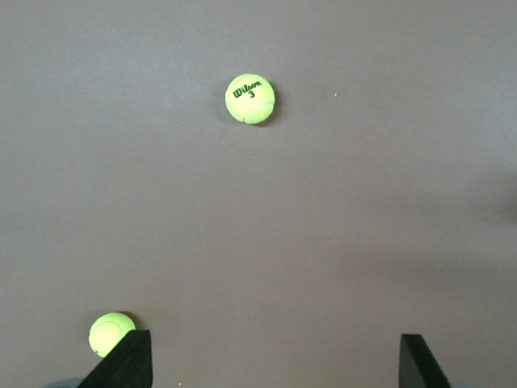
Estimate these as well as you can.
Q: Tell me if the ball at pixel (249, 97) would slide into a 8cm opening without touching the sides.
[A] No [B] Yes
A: B
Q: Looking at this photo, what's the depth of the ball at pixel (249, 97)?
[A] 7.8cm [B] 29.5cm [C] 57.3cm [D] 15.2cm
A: C
